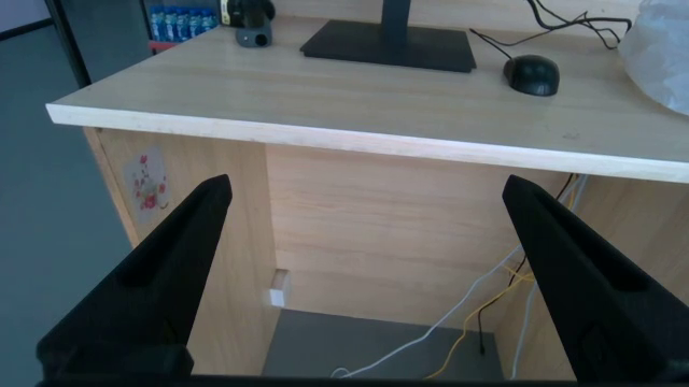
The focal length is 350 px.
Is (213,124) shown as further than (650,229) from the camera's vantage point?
No

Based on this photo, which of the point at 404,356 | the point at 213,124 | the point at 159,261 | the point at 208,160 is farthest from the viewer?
the point at 404,356

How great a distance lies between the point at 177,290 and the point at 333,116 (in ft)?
0.811

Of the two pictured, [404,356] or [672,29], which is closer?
[672,29]

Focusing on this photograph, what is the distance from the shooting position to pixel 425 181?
2.673 feet

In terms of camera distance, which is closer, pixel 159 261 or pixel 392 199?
pixel 159 261

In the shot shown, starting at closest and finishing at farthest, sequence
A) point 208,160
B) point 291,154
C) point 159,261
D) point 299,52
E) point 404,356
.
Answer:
1. point 159,261
2. point 299,52
3. point 208,160
4. point 291,154
5. point 404,356

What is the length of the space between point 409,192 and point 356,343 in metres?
0.536

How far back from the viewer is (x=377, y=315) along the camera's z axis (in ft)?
3.758

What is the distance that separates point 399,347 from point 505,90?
0.901 m

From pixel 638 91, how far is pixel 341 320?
0.963 metres

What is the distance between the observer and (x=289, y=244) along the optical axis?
996mm

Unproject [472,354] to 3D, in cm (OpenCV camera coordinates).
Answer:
(39.7, 47.4, 105.5)

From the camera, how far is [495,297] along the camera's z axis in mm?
1010

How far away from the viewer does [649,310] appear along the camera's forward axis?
0.072m

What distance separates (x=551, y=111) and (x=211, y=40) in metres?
0.436

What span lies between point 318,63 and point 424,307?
0.892m

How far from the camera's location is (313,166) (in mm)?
826

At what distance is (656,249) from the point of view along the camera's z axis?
22.20 inches

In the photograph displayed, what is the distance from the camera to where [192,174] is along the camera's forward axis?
506 mm

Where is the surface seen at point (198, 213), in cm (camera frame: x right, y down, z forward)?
(-4.3, 0.4, 10.4)

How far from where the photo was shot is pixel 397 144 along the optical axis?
0.292 meters

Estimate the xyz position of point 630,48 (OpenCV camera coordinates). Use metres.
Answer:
(0.346, -0.180, 0.412)
